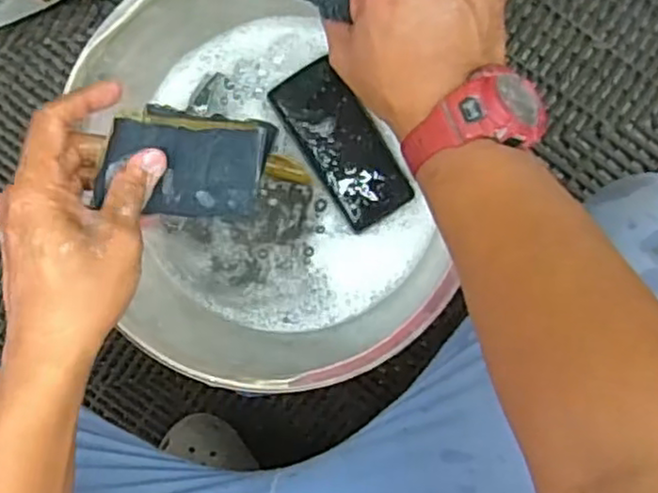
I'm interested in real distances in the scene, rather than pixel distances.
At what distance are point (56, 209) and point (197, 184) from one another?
4.03 inches

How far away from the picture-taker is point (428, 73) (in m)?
0.412

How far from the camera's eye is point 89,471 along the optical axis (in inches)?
18.84

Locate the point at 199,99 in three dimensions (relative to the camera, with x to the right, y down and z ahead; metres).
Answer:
(-0.113, -0.128, 0.601)

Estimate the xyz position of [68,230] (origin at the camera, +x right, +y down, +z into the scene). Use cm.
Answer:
(-14.3, -0.9, 37.3)

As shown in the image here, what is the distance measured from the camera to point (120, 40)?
1.559 ft

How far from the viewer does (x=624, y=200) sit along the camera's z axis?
1.577 ft

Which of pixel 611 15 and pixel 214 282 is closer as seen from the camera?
pixel 214 282

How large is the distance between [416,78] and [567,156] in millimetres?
405

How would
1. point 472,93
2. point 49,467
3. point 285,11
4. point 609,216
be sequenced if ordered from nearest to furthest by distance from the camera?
point 49,467, point 472,93, point 609,216, point 285,11

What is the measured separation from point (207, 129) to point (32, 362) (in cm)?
17.7

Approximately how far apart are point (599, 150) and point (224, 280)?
0.432 meters

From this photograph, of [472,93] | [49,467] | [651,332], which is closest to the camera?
[651,332]

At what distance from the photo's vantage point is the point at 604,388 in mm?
269

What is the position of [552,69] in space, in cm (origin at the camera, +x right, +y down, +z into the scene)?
(23.5, -18.7, 75.1)

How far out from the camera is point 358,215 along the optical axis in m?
0.585

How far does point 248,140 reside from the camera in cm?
46.1

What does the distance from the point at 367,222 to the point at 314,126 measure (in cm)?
9.2

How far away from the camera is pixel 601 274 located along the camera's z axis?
1.011 ft

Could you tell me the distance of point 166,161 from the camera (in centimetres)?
42.1

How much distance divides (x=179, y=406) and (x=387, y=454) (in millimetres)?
404

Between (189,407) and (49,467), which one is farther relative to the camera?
(189,407)

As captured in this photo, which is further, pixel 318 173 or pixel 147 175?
pixel 318 173
